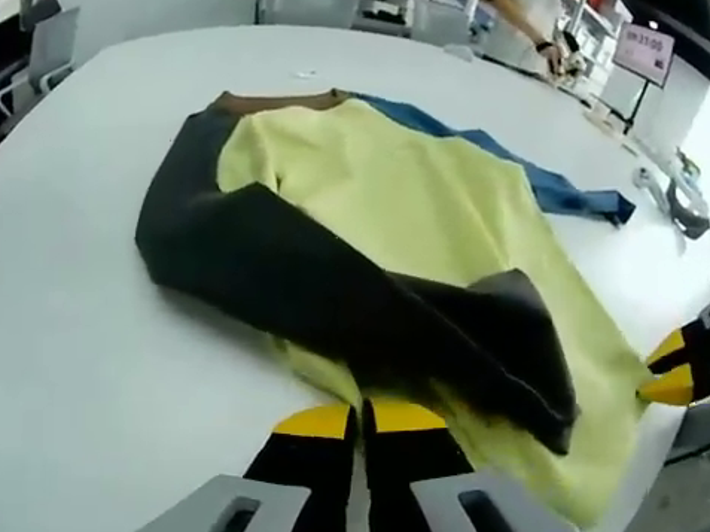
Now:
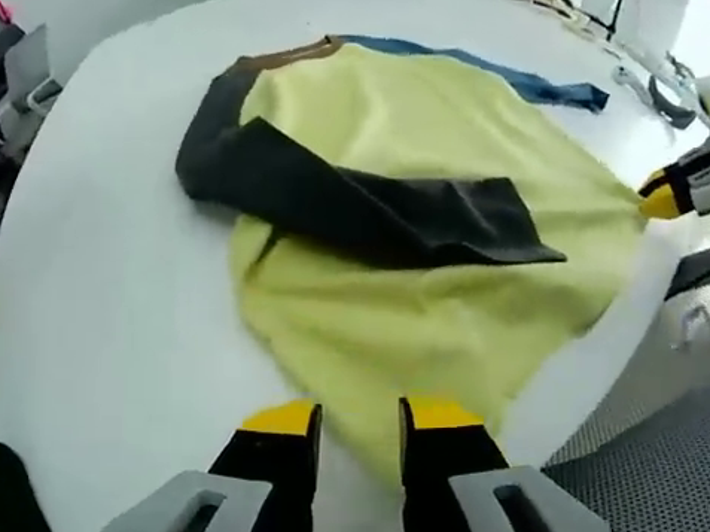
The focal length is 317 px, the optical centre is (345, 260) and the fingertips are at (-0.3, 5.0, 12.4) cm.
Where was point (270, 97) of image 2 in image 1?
[249, 148]
